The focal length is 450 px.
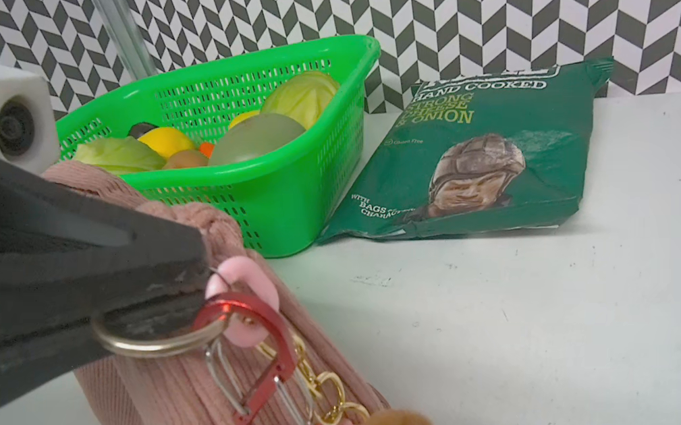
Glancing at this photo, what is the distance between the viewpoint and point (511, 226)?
0.311 meters

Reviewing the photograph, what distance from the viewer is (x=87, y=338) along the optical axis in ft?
0.308

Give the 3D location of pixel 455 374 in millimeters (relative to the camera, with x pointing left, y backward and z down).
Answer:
(-63, -241, 83)

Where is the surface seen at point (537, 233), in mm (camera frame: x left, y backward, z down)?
(-134, -324, 17)

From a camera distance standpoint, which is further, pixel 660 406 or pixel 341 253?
pixel 341 253

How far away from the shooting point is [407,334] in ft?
0.888

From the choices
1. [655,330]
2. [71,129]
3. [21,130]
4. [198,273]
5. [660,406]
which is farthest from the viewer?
[71,129]

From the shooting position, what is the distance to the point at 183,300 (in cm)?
10.7

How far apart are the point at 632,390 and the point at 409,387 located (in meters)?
0.104

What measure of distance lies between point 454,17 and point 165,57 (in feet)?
1.419

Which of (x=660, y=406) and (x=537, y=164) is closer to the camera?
(x=660, y=406)

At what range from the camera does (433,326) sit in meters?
0.272

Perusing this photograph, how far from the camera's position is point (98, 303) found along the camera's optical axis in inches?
3.60

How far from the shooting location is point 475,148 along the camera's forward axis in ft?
1.215

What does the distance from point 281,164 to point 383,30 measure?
11.54 inches

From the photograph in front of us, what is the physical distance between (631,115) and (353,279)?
0.288 m

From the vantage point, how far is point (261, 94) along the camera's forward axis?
531mm

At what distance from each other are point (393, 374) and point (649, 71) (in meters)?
0.382

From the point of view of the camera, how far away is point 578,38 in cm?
47.0

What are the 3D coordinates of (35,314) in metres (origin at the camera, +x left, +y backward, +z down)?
(0.061, -0.084, 0.019)

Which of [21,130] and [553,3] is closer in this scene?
[21,130]

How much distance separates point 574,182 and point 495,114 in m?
0.099

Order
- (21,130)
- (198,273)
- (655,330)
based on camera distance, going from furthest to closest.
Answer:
(655,330), (21,130), (198,273)
